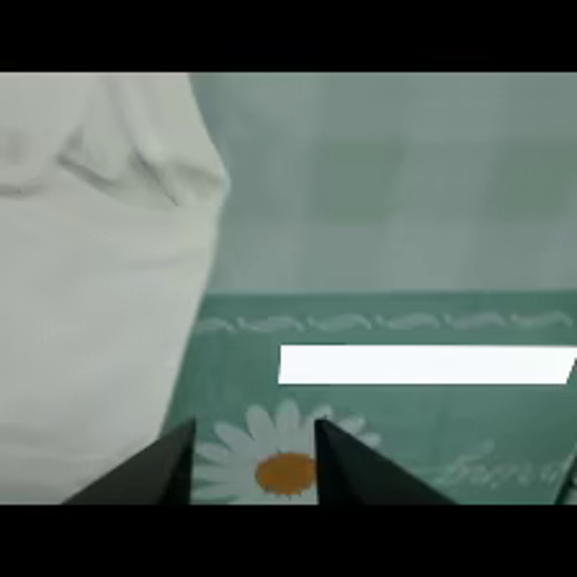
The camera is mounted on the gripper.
estimated 3D distance, the spot at pixel (215, 305) to the spot at pixel (333, 243)	7 cm
the spot at pixel (501, 392) depth from viewpoint	36 cm
the spot at pixel (215, 305) rearward offset from the spot at pixel (282, 88)	6 cm
3D distance between the spot at pixel (251, 338) and the spot at pixel (282, 88)	13 cm
distance the spot at pixel (552, 439) to the spot at pixel (501, 392)	6 cm
the spot at pixel (256, 207) or the spot at pixel (251, 338) farther away	the spot at pixel (251, 338)
the spot at pixel (333, 243) camera range	29 cm
sensor-to-spot at pixel (552, 439) distance	39 cm
